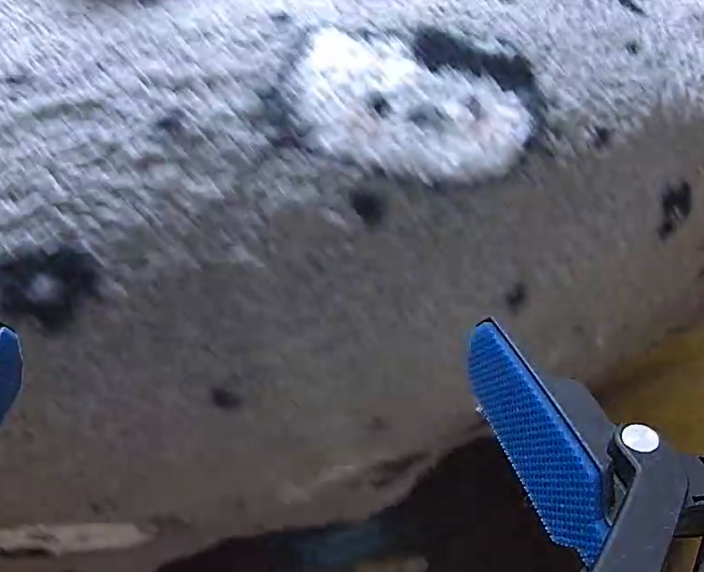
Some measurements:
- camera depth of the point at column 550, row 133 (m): 0.182
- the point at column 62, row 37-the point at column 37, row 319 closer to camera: point at column 37, row 319
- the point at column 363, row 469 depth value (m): 0.237
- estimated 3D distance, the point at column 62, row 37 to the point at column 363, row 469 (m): 0.219
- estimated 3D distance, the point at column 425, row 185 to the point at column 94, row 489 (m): 0.142
